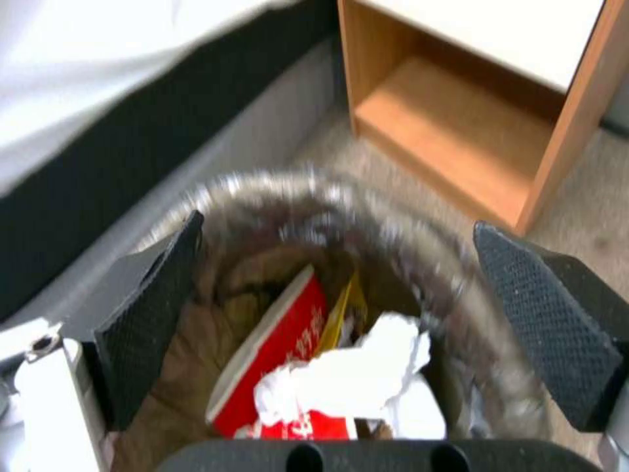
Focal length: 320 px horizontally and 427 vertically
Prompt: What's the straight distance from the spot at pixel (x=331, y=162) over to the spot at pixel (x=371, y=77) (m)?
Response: Around 0.150 meters, point to point.

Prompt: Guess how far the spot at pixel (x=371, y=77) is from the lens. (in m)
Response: About 0.637 meters from the camera.

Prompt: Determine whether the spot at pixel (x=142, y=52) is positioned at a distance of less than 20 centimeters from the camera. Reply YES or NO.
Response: NO

